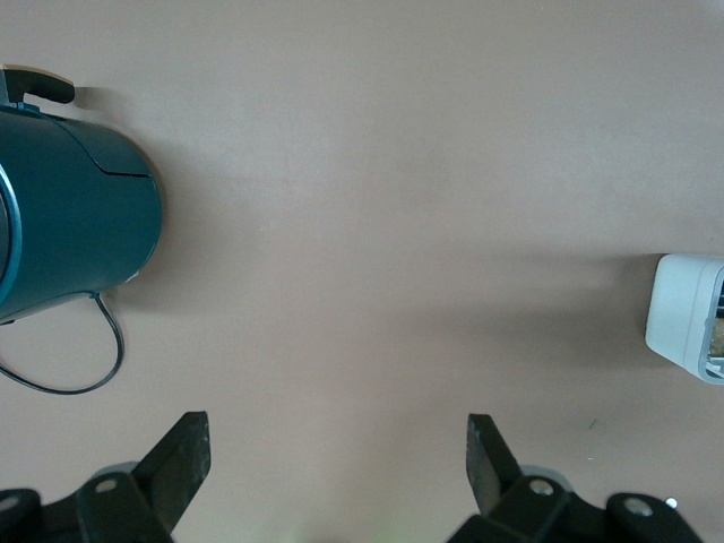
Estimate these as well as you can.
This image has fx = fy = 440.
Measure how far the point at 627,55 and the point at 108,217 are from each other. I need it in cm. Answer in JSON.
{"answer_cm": 67.4}
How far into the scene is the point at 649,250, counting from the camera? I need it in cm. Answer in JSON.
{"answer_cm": 60.9}
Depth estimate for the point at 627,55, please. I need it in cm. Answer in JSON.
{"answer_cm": 56.8}
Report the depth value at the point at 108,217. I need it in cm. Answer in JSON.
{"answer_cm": 48.9}
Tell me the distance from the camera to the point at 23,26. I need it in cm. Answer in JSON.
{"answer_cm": 57.5}
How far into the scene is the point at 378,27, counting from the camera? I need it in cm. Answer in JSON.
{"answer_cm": 56.8}
